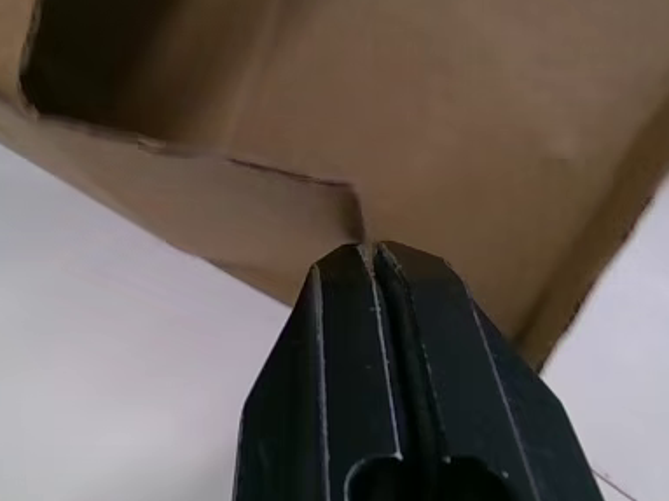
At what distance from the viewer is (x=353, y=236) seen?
0.309ft

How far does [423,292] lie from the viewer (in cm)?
7.7

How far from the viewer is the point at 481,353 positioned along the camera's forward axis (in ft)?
0.23

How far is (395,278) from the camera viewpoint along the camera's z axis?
0.08 m

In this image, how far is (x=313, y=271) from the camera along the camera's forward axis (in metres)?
0.08
